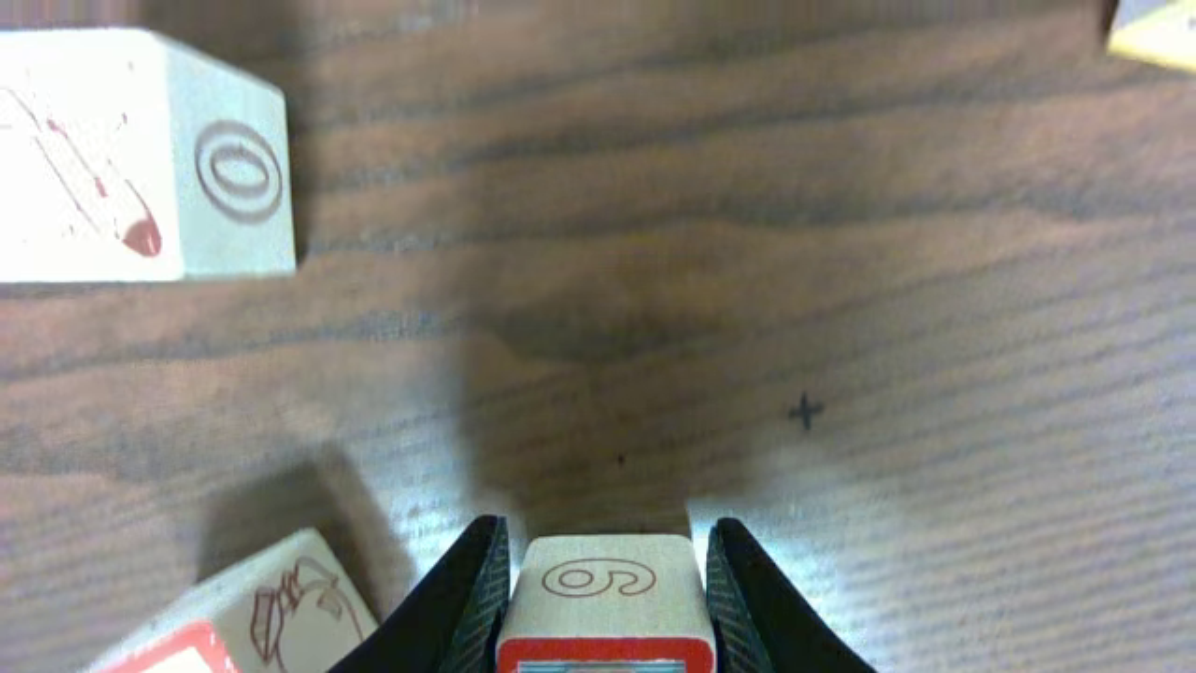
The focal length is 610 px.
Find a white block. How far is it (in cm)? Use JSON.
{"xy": [608, 604], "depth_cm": 8.2}
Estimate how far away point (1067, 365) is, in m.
0.103
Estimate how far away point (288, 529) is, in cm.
11.3
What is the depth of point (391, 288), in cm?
10.6
